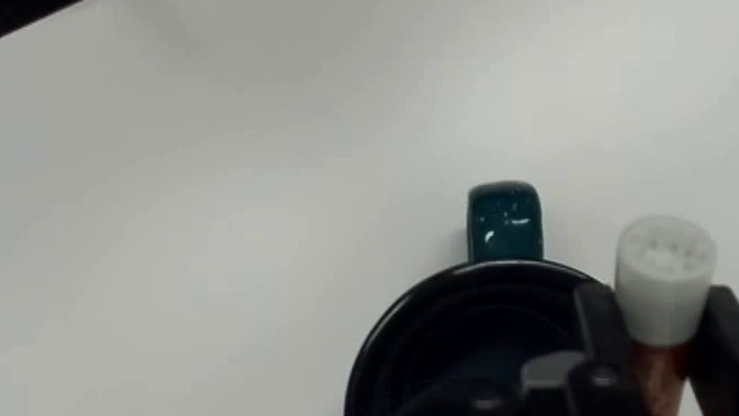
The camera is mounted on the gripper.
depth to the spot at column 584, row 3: 14.0 inches
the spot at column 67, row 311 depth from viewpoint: 14.1 inches
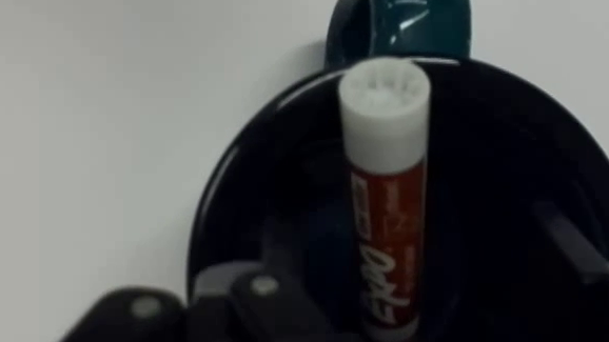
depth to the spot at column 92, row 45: 9.8 inches
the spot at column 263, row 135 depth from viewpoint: 6.8 inches
